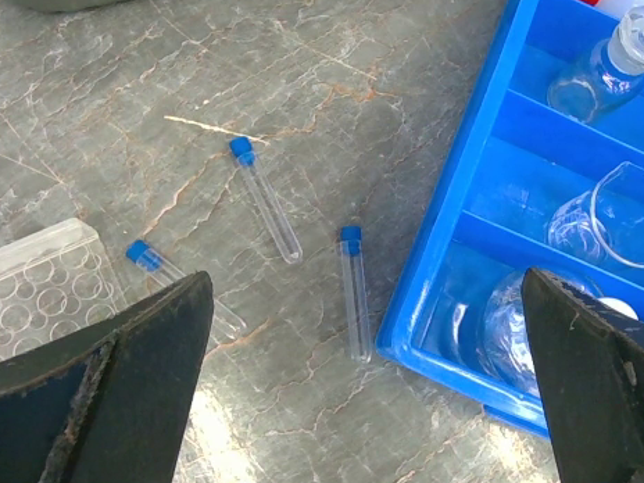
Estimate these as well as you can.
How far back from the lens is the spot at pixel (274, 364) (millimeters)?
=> About 333 millimeters.
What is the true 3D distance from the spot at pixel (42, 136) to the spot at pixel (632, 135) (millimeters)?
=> About 402 millimeters.
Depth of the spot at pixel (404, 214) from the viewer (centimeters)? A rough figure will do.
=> About 36 centimeters.
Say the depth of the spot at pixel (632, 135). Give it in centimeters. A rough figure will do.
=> About 37 centimeters.
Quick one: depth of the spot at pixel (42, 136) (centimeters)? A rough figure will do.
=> About 35 centimeters.
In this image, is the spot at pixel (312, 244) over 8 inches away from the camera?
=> Yes.
